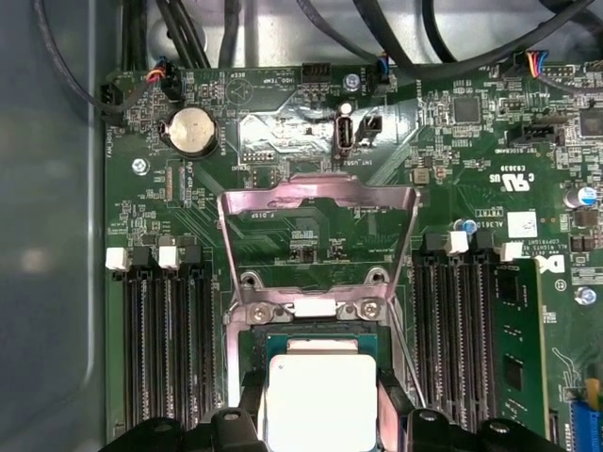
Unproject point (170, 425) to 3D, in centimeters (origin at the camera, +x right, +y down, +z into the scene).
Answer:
(-3.4, 5.1, 9.7)

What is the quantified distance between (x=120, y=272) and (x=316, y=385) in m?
0.090

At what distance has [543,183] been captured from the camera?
167 millimetres

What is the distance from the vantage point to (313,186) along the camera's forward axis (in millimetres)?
109

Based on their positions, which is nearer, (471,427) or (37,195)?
(37,195)

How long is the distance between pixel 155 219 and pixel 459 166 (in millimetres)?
137

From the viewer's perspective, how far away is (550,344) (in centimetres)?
16.3

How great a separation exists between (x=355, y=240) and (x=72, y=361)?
12.2cm

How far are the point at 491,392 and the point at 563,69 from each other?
0.490ft

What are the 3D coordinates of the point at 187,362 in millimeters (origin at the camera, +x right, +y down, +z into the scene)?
(-48, 56, 158)

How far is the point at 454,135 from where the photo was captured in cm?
16.8

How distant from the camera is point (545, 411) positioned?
0.129 meters

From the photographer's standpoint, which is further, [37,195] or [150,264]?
[150,264]

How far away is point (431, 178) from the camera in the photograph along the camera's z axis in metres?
0.167

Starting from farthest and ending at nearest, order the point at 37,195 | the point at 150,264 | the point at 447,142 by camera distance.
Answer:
the point at 447,142 → the point at 150,264 → the point at 37,195

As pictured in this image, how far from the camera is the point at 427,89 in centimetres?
16.9

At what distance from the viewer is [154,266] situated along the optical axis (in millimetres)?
153

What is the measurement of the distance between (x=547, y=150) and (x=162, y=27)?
0.629 feet

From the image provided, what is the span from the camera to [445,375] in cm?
15.9

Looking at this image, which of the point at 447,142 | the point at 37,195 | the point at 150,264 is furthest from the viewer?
the point at 447,142

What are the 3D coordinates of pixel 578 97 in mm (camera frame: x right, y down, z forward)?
(128, -61, 170)

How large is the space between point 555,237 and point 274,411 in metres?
0.143

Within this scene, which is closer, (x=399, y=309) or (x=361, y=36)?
(x=399, y=309)
